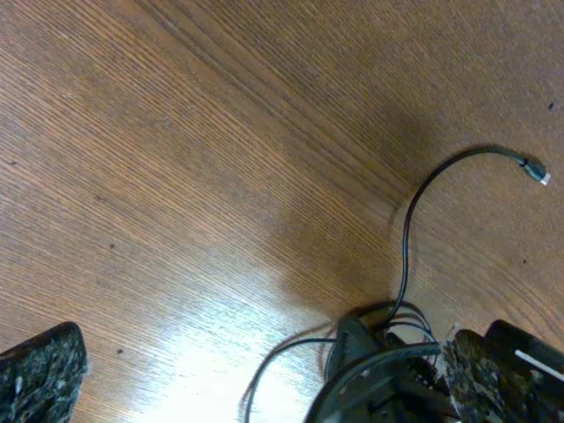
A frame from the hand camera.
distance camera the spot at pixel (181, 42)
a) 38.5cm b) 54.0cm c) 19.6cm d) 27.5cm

c

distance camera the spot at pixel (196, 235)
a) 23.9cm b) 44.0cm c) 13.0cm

a

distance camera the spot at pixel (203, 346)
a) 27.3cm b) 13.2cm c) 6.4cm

a

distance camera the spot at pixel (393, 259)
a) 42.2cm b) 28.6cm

b

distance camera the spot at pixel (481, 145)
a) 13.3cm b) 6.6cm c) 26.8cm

c

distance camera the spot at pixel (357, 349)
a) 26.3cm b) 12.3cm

a

